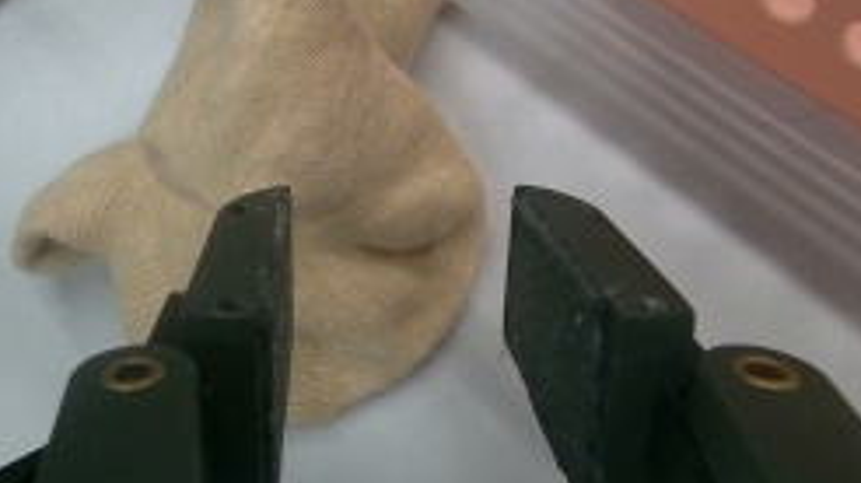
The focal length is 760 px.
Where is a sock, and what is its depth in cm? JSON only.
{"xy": [302, 173], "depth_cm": 11.6}
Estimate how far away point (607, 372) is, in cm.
7.1
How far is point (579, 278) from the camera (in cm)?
7.7
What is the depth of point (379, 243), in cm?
13.0
